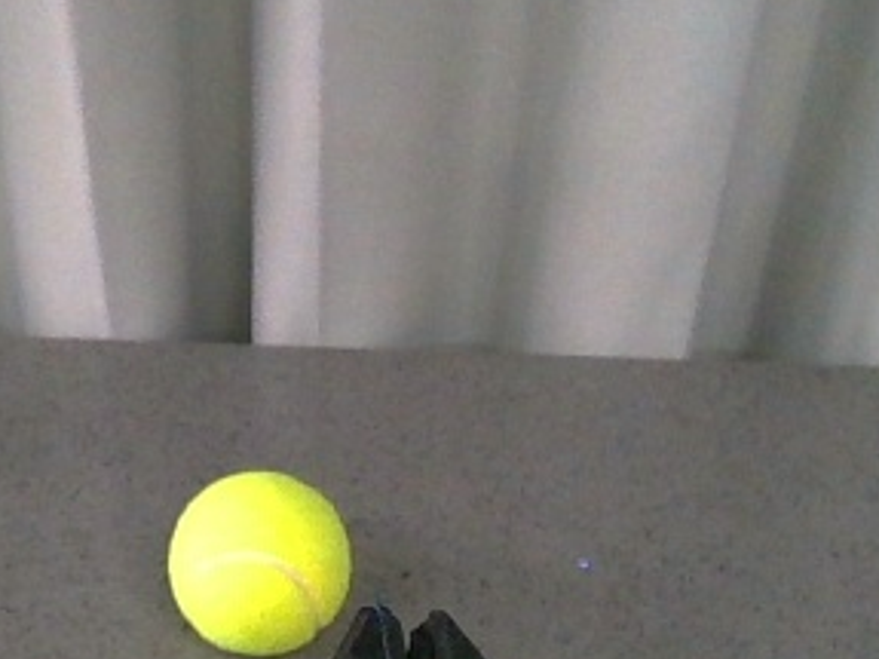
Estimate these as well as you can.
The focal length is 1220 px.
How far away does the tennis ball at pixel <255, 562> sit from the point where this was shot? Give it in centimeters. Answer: 42.8 cm
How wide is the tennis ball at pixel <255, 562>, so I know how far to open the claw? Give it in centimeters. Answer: 6.7 cm
